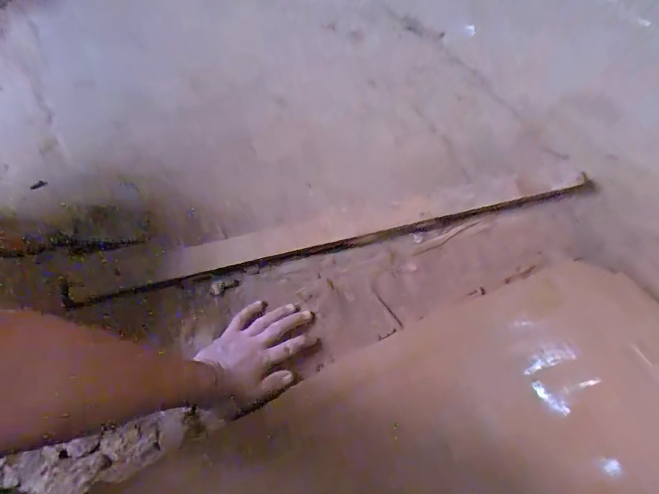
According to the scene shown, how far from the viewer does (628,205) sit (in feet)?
2.344

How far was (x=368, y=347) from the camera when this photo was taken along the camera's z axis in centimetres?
55.6

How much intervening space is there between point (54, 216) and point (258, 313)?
0.519m

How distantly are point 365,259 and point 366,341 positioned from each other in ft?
0.407

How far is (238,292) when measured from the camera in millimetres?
574

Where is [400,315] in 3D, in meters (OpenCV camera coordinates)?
(0.107, 0.103, 0.585)

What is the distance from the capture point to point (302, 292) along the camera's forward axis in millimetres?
583

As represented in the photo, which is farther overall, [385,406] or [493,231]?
[493,231]

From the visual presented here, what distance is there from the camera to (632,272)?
569 millimetres

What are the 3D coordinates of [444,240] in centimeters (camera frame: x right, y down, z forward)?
(18.0, -1.0, 61.7)

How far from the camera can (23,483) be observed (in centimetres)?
47.4

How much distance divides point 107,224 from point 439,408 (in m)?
0.704

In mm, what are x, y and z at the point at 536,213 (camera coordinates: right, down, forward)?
(318, -52, 603)

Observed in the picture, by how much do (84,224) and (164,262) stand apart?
0.263m

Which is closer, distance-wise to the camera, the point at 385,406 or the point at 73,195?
the point at 385,406

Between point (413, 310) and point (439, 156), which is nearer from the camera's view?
point (413, 310)

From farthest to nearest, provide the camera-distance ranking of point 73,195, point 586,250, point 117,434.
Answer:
point 73,195, point 586,250, point 117,434

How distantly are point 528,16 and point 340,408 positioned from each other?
61.3 cm

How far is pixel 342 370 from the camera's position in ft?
1.771

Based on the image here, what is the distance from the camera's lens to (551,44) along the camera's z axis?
58.9 cm

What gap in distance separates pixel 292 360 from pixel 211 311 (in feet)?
0.465

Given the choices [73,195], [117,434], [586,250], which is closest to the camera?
[117,434]

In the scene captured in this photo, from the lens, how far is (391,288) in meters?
0.596
